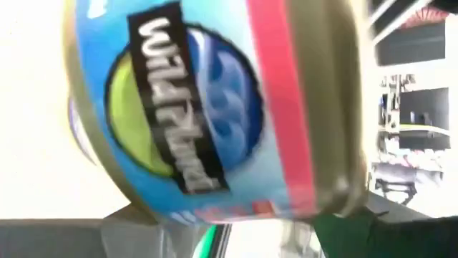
> For the fingers to point straight at the tin @ <207, 107>, how much horizontal and vertical travel is needed?
1.6 centimeters to the left, 4.1 centimeters up
